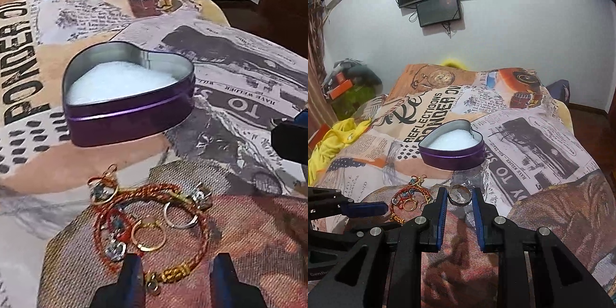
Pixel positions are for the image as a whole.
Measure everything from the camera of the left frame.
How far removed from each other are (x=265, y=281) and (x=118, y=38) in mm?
288

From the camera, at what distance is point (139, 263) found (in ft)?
0.365

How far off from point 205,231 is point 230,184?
0.128 feet

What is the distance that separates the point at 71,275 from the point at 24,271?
23 millimetres

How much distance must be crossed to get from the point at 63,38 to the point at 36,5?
11.1 cm

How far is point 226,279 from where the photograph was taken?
0.091m

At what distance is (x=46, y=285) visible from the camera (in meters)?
0.113

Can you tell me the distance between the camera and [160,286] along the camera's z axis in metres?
0.128

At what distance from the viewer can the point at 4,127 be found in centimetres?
21.0

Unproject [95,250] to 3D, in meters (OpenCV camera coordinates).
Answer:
(-0.031, 0.050, 0.141)

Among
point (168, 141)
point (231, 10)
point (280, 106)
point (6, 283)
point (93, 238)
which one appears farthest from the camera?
point (231, 10)

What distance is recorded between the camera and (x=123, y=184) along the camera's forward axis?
0.576 feet

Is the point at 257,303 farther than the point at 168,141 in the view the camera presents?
No

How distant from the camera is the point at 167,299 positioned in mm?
123

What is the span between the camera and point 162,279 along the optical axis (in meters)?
0.131

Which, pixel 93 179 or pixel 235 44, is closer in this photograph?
pixel 93 179

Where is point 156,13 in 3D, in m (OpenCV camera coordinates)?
(0.000, -0.227, 0.422)
